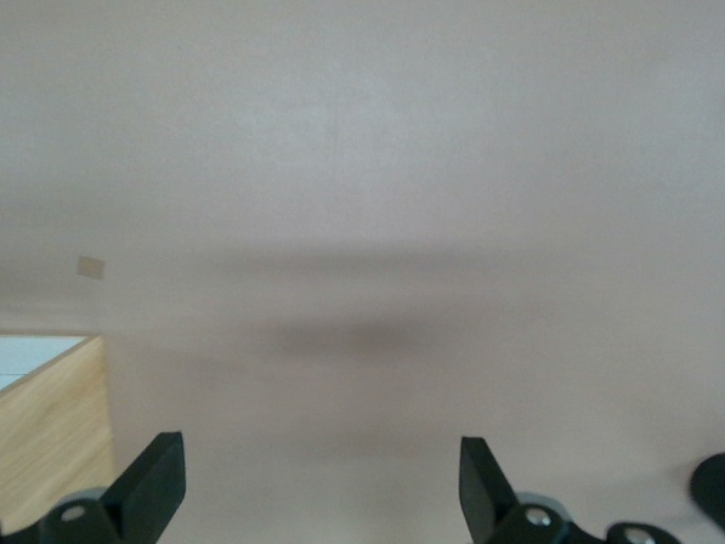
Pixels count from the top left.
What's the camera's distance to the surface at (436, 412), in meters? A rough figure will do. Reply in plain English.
The surface at (436, 412) appears at a camera distance of 0.58 meters.

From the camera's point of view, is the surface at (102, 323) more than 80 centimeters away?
No

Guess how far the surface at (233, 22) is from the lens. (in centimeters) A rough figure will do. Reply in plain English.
The surface at (233, 22) sits 48 centimeters from the camera.

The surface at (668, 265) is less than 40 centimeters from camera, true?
No

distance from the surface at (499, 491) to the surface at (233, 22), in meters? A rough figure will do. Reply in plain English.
The 3D distance between the surface at (499, 491) and the surface at (233, 22) comes to 0.51 meters.

